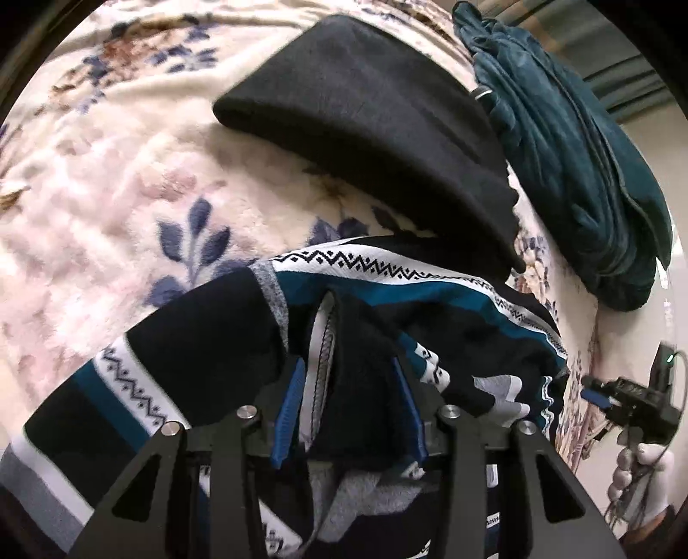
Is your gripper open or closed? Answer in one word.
Open
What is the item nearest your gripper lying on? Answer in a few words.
A cream floral blanket
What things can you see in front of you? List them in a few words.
Patterned black garment, folded black fabric, teal fabric, floral blanket, gloved hand holding a black device
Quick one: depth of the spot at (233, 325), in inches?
4.7
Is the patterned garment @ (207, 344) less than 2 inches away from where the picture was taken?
no
